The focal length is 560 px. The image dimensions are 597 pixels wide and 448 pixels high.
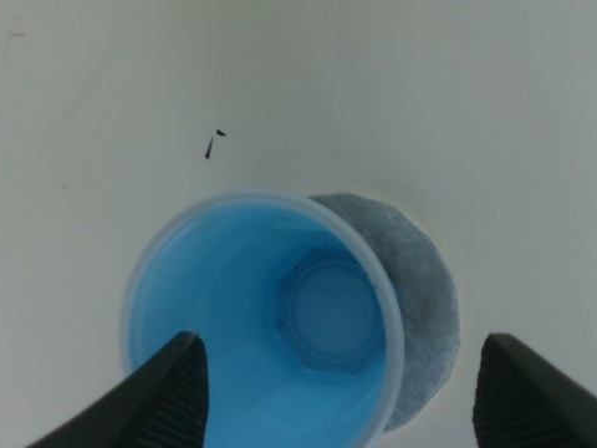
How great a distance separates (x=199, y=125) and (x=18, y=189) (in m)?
0.08

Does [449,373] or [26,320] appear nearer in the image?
[449,373]

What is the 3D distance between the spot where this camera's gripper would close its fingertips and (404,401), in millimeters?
83

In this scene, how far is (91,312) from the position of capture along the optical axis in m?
0.23

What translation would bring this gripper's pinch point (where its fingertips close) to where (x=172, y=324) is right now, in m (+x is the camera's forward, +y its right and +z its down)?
(0.060, -0.049, 0.000)

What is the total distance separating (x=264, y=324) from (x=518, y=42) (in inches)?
5.17

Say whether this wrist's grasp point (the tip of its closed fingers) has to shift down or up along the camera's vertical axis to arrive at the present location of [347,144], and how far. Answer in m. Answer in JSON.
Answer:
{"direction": "up", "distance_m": 0.060}

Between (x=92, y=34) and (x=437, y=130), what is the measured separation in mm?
141

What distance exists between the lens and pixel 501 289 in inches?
7.63

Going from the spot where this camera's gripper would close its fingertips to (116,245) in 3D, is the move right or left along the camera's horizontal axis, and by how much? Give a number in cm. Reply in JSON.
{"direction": "left", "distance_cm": 8.2}

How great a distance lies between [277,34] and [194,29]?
3.3 cm

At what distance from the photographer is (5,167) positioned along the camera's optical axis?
23.6 centimetres

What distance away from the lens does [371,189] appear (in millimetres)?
205

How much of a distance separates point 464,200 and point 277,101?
7.7 centimetres

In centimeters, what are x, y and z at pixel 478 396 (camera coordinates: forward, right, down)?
(11.5, 3.7, 3.5)

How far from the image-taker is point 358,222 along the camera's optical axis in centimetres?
20.0

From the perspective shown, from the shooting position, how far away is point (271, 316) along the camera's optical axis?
19.9cm

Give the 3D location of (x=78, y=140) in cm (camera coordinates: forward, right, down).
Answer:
(22.9, -8.8, -3.4)

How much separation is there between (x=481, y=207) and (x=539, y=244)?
0.02m

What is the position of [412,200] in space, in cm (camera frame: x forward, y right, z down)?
(20.2, 4.1, -0.8)

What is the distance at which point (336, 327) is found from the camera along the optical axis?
0.20 metres

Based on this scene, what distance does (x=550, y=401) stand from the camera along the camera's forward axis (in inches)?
3.39

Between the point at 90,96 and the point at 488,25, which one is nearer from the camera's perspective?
the point at 488,25

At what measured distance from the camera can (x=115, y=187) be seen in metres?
0.23

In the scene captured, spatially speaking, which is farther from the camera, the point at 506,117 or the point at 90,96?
the point at 90,96
